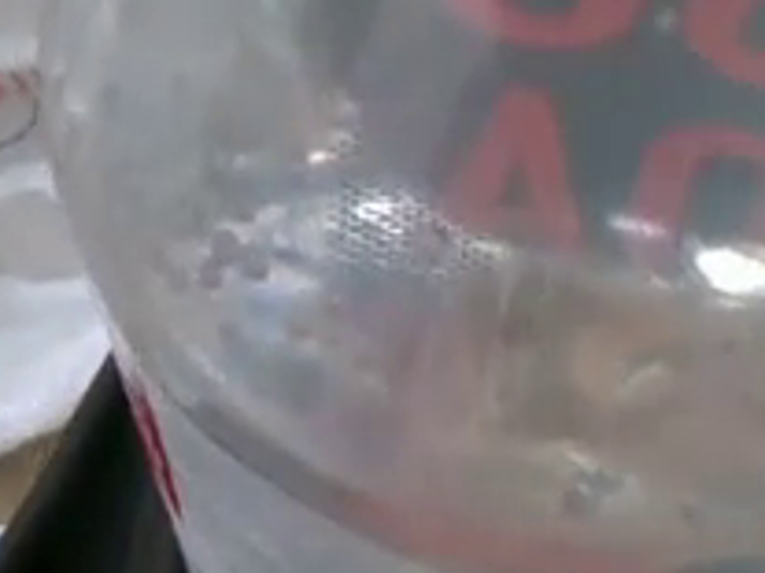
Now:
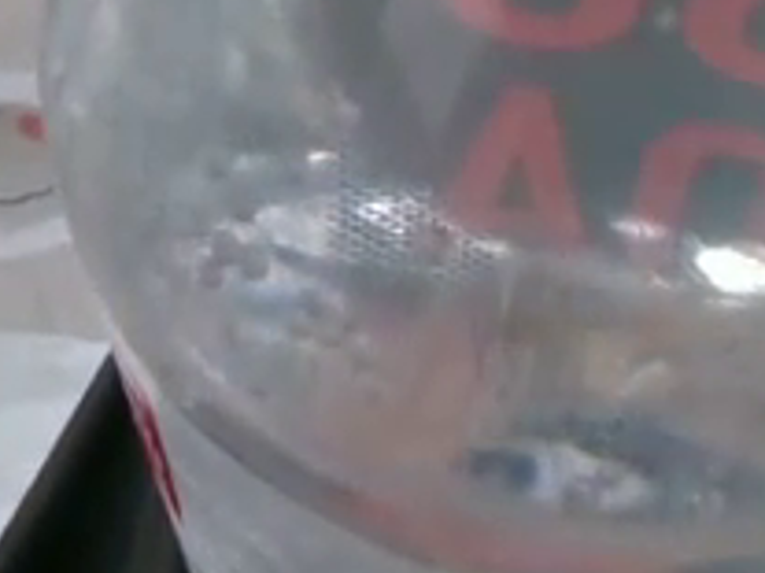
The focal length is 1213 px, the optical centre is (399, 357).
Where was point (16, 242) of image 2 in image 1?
out of view
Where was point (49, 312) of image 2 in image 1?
out of view
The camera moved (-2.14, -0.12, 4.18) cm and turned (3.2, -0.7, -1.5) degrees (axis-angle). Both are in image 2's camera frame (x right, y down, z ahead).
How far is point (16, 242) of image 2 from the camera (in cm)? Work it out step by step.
Match in image 1: out of view, so can't triangulate
Depth ≈ 32.5 cm
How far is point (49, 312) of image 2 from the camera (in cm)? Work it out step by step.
Match in image 1: out of view, so can't triangulate
Depth ≈ 31.6 cm
